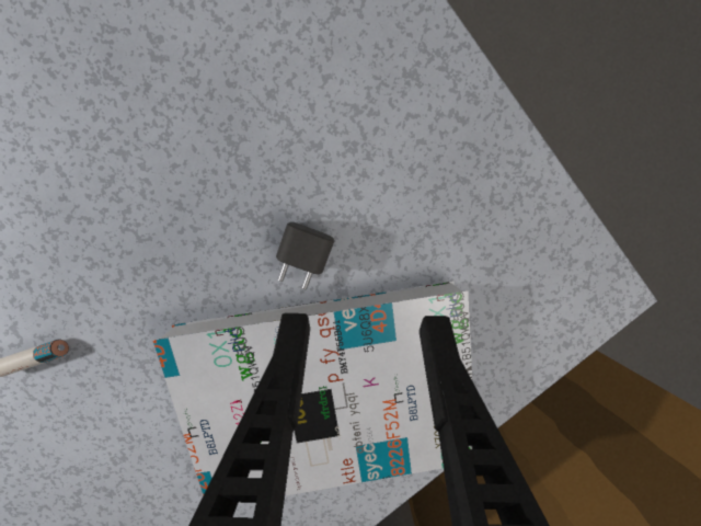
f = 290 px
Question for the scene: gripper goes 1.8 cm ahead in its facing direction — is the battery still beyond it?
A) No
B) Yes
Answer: B
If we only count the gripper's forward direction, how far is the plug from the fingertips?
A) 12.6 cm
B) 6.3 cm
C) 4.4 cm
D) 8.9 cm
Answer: D
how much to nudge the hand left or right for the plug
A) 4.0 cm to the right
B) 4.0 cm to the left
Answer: B
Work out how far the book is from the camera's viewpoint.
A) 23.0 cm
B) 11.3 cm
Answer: A
